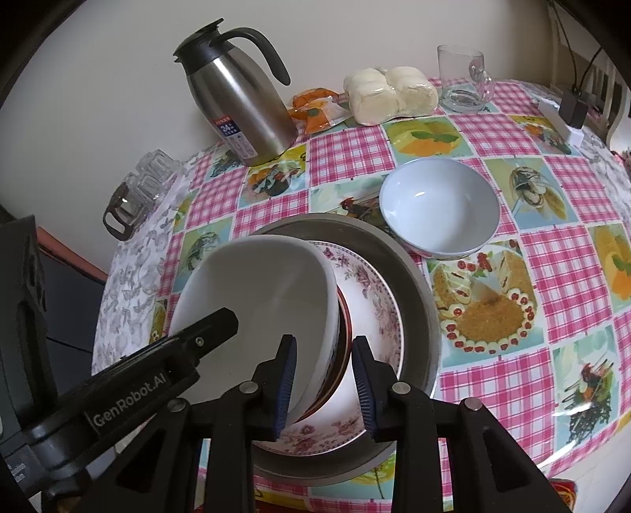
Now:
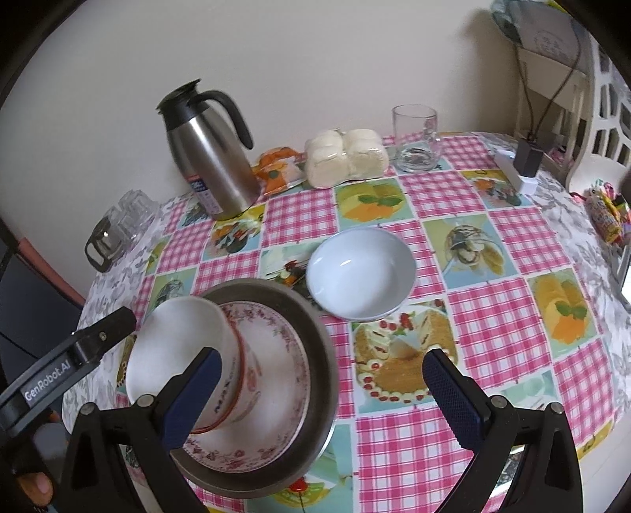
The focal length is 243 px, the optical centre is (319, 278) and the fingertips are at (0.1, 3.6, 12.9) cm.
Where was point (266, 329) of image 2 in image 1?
[336, 272]
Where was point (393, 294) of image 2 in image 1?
[471, 231]
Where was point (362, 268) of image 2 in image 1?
[437, 200]
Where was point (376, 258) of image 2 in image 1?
[451, 190]
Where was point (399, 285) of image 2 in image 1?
[477, 221]
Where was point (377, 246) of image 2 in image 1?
[450, 178]
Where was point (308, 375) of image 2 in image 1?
[401, 322]
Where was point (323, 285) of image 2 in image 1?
[398, 217]
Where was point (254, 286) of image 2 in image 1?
[319, 222]
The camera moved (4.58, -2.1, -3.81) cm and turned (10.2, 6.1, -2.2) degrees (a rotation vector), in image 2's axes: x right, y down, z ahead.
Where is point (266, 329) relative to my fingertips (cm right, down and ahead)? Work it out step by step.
In image 1: (336, 272)
Lens distortion: small
With the camera's turn undone = (336, 272) rotated by (-10.2, -6.1, 2.2) degrees = (309, 316)
Shift in x = 309 - 266 = 43 px
Pixels from centre = 309 - 319 = -10 px
Depth = (focal length * move right - pixels from centre * move ahead) / shift = (243 * 4.58 - (-10) * (-3.81)) / 43 = (1112.94 - 38.1) / 43 = 1074.84 / 43 = 25.0 cm
Right of the camera: about -5.7 cm
Down from the camera: about 5.4 cm
From the fingertips = (right, down, depth) - fingertips = (-5.7, 5.4, 25.0) - (0.1, 3.6, 12.9) = (-5.8, 1.8, 12.1) cm
Between the fingers? no
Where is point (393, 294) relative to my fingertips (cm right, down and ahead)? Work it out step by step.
In image 1: (471, 231)
Lens distortion: too large to triangulate
Depth: about 25.0 cm
Right of the camera: about 7.8 cm
Down from the camera: about 1.8 cm
From the fingertips = (right, down, depth) - fingertips = (7.8, 1.8, 25.0) - (0.1, 3.6, 12.9) = (7.7, -1.8, 12.1) cm
Between the fingers? no
